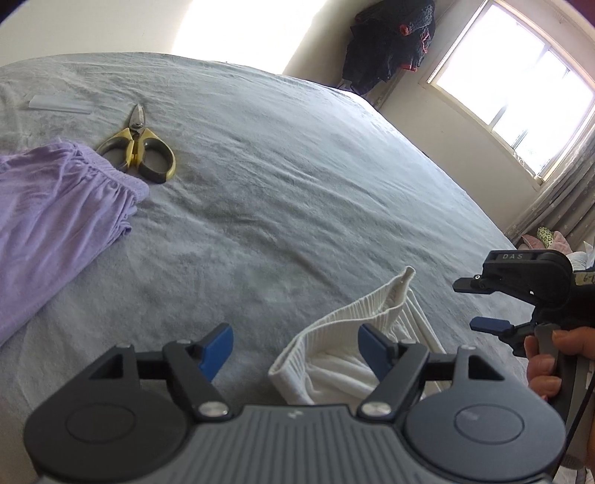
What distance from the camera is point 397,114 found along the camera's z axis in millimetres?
2158

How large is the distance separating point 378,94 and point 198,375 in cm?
265.3

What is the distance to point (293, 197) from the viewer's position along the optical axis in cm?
33.7

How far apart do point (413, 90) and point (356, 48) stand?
0.678 metres

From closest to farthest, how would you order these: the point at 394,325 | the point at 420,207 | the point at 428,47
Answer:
1. the point at 394,325
2. the point at 420,207
3. the point at 428,47

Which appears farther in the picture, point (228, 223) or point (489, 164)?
point (489, 164)

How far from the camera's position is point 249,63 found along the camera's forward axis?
4.673 ft

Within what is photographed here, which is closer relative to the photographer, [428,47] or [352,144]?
[352,144]

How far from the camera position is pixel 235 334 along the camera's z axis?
7.19 inches

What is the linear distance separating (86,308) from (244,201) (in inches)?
7.63

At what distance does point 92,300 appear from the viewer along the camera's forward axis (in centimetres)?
14.1

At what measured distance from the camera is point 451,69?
1.771 m

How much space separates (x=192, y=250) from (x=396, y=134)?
1357 millimetres

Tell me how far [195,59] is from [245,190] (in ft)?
1.824

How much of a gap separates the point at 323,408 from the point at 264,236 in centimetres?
21.6

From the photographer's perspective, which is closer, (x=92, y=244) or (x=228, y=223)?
(x=92, y=244)

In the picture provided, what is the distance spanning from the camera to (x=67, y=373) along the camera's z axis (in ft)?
0.345

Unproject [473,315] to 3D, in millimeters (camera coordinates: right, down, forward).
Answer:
(294, 86, 386)

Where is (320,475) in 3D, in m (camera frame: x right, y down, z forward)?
(0.005, 0.040, 0.041)

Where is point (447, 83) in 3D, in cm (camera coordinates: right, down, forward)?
(138.3, -162.6, 185.6)

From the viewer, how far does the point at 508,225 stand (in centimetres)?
189.9

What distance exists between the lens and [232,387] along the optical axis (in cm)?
15.7

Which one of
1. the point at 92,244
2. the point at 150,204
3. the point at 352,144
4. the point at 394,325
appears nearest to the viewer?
the point at 92,244
